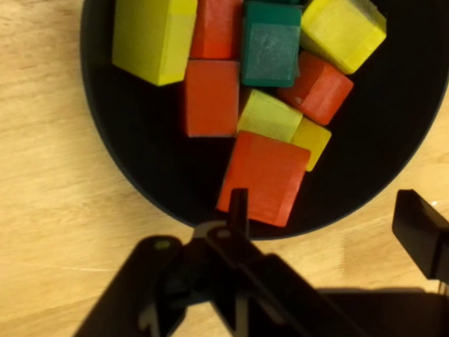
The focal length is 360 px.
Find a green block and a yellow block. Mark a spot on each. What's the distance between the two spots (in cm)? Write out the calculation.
Green block: pixel (270, 49), depth ≈ 17.7 cm
Yellow block: pixel (345, 34), depth ≈ 18.4 cm
Offset across the image ≈ 3.9 cm
Depth offset = 18.4 − 17.7 = 0.7 cm
Distance = √(offset across the image² + depth offset²) = √(3.9² + 0.7²) = 4.0 cm
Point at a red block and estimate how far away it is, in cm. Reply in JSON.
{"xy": [265, 176], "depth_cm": 19.6}
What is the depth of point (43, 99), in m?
0.197
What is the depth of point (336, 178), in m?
0.220
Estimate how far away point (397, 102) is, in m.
0.209
